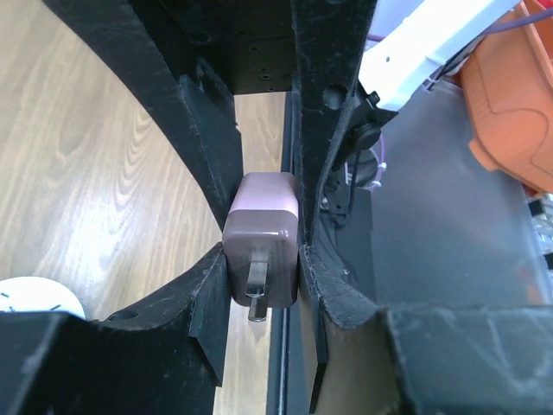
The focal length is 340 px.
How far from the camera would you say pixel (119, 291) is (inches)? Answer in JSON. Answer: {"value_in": 13.3}
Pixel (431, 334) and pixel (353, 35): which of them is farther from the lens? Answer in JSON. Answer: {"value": "pixel (353, 35)"}
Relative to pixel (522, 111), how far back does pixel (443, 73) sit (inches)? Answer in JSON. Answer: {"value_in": 5.1}
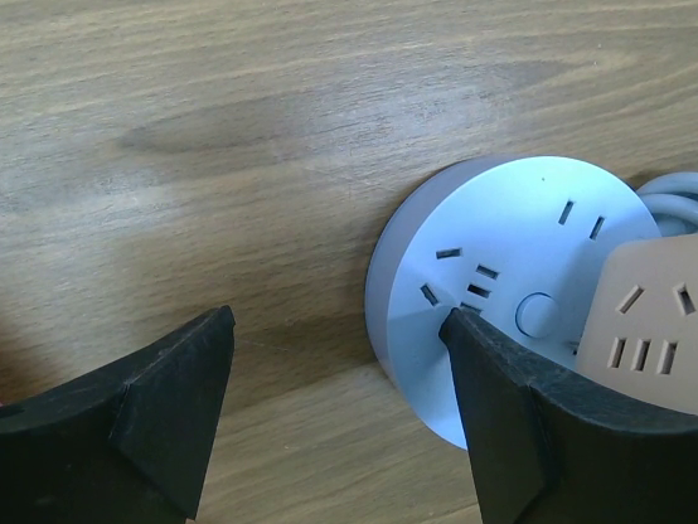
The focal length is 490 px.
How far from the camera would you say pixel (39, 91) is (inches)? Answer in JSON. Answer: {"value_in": 5.5}
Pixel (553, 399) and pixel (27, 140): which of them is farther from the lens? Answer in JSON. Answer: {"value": "pixel (27, 140)"}
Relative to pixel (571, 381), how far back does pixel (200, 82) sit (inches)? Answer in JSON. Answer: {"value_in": 2.4}
